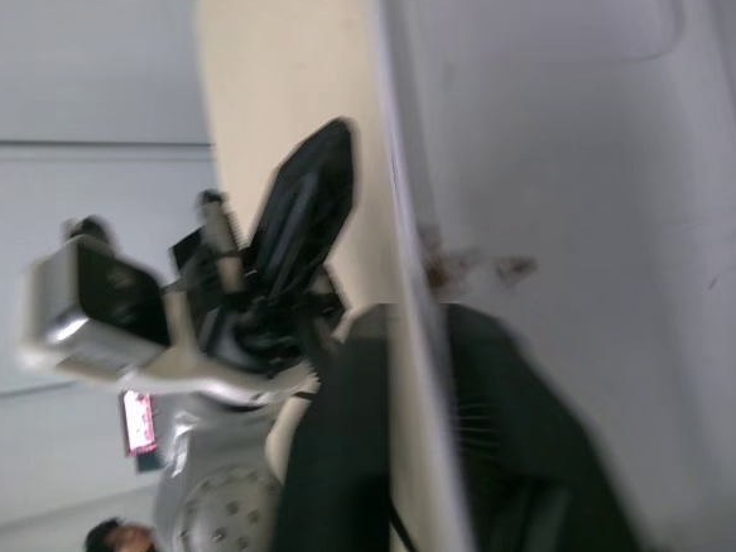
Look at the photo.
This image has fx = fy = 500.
Prompt: how far away is the point at <82, 292> from the camera in this shot
(A) 330 millimeters (B) 169 millimeters (C) 44 millimeters (D) 87 millimeters
Response: B

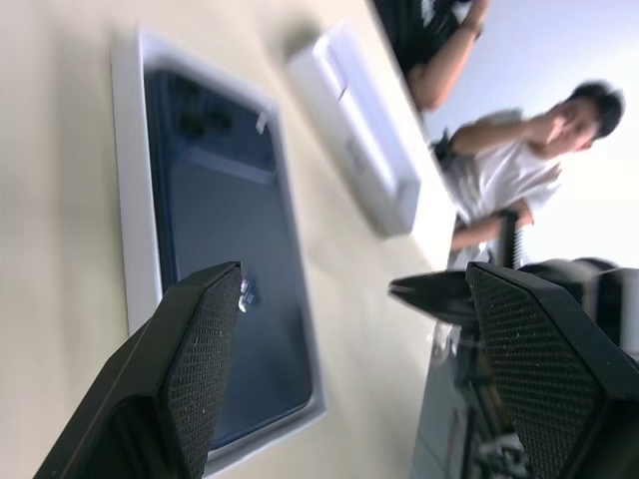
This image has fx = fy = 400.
Prompt: how far away is the point at <142, 103> from the camera in this shot
(A) 88 millimeters (B) 516 millimeters (C) 286 millimeters (D) 159 millimeters
Response: D

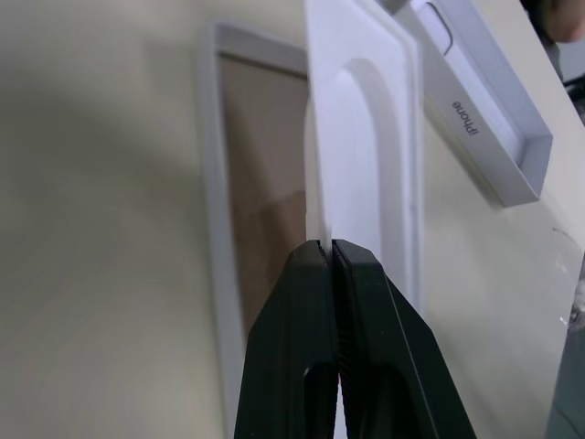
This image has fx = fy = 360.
Prompt: how far away is the point at <520, 118> from the camera in this shot
(A) 684 millimeters (B) 345 millimeters
Response: B

